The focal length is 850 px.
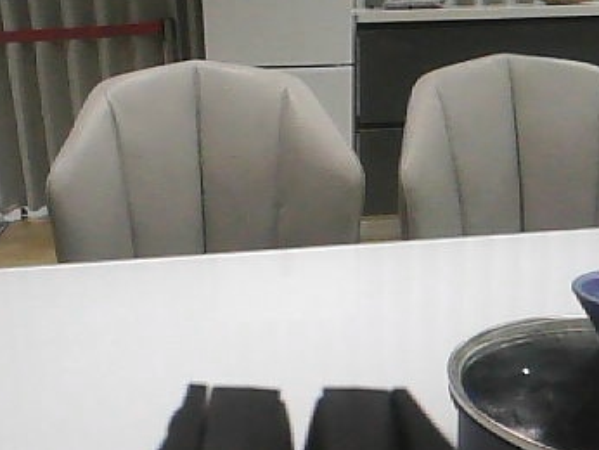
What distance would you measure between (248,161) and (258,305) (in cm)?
64.5

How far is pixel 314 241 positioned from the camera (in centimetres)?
134.6

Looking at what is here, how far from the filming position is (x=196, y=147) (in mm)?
1402

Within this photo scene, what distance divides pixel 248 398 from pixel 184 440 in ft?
0.043

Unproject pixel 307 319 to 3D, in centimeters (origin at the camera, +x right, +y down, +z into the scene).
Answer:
(0.7, 8.2, 73.2)

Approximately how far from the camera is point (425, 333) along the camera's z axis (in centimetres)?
69.8

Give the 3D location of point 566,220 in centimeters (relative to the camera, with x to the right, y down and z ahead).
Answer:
(44.8, -0.7, 142.1)

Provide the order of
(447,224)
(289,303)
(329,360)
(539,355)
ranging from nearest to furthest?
(539,355)
(329,360)
(289,303)
(447,224)

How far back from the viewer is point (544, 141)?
4.673 feet

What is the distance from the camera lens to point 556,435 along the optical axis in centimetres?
35.8

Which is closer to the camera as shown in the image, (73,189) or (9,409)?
(9,409)

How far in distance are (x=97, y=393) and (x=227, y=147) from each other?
32.56 inches

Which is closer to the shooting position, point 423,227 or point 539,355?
point 539,355

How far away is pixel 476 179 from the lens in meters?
1.405

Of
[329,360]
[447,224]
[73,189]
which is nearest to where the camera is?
[329,360]

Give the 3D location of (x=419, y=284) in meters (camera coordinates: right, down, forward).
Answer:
(0.116, 0.057, 0.812)

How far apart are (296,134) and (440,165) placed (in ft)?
0.766

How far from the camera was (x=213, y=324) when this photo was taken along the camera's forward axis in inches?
28.48

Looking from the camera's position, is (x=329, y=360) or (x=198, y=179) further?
(x=198, y=179)

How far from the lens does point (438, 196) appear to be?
1.332 metres

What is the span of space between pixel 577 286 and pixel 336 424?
31.7 cm

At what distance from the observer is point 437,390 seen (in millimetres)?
598

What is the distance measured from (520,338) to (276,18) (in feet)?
9.327
